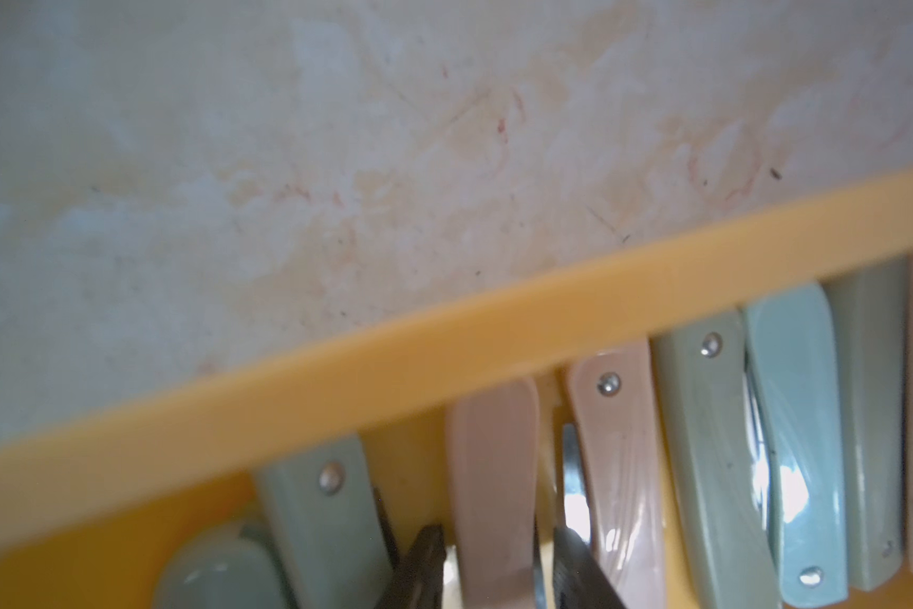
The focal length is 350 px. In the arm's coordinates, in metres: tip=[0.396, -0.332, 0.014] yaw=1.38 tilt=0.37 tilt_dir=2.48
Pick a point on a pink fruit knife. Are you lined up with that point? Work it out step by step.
Pink fruit knife: pixel (493, 467)
Where the gripper would land: (482, 527)
Error right in the picture ≈ 0.001 m
Error up in the picture ≈ 0.023 m
Picture right, in the arm's axes = (cos(yaw), sin(yaw)) = (cos(1.38), sin(1.38)) = (0.190, 0.982)
Picture up, in the arm's axes = (-sin(yaw), cos(yaw)) = (-0.982, 0.190)
Move = error right × picture right + error up × picture up = 0.001 × (0.190, 0.982) + 0.023 × (-0.982, 0.190) = (-0.022, 0.005) m
Target = tip + move = (0.396, -0.332) + (-0.022, 0.005) = (0.374, -0.327) m
Distance to move = √((-0.022)² + 0.005²) = 0.023 m
Lined up (within 0.02 m)? 0.023 ≥ 0.02, so no
